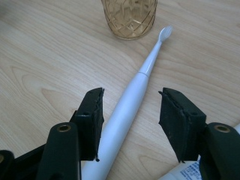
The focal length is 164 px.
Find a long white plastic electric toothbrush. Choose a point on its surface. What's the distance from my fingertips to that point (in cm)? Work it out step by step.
Where the fingertips would meet: pixel (131, 99), depth ≈ 11.2 cm
Long white plastic electric toothbrush: pixel (128, 109), depth ≈ 17.9 cm
Ahead = object depth - fingertip depth = 17.9 - 11.2 = 6.7 cm
Right of the fingertips ≈ 0.3 cm
Down from the fingertips ≈ 1.5 cm
Distance = sqrt(ahead^2 + right^2 + down^2) = sqrt(6.7^2 + 0.3^2 + 1.5^2) = 6.9 cm
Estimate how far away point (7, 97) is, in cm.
22.5
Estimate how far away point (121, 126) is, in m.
0.173
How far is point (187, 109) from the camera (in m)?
0.072
